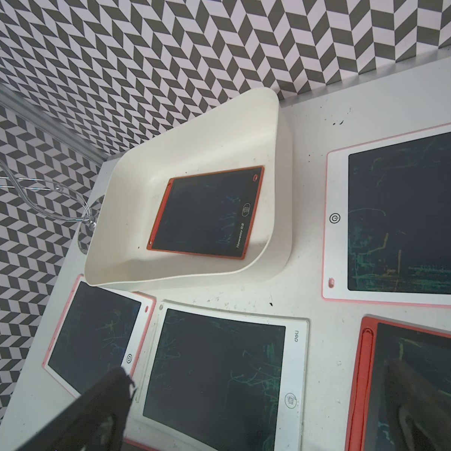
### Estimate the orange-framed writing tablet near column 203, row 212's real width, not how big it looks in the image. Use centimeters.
~14.4 cm.

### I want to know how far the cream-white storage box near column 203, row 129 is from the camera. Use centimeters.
~43.2 cm.

